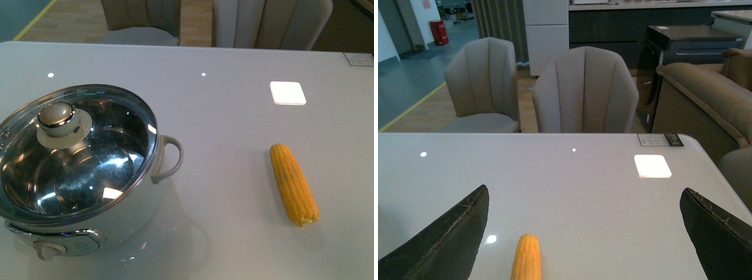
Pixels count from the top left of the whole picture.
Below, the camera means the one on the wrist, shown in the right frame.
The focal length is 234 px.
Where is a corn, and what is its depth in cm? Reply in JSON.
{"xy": [527, 259], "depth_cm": 36.8}
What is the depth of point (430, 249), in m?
0.064
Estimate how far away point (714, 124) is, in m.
1.142
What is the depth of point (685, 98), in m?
1.421
